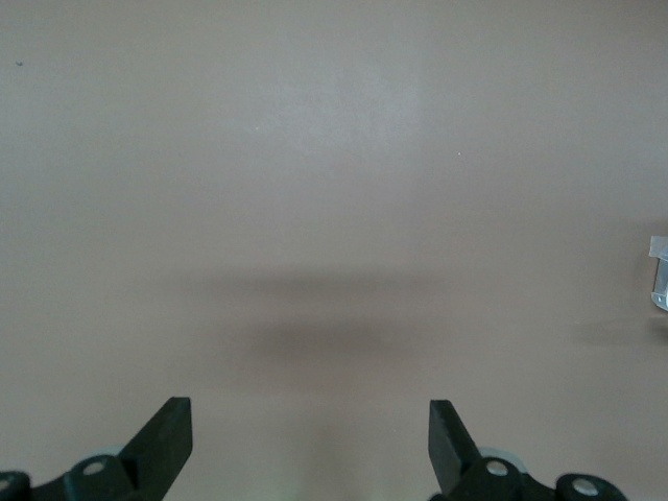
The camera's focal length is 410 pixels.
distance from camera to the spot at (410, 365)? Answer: 60.2 centimeters
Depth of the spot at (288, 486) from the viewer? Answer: 63.5 centimeters
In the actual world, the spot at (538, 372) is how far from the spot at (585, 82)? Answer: 41.5 centimeters
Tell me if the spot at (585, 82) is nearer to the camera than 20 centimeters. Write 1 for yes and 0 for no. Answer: 0
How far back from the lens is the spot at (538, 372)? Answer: 60.9 centimeters
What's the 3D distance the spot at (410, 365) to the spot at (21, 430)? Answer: 59.5 centimeters
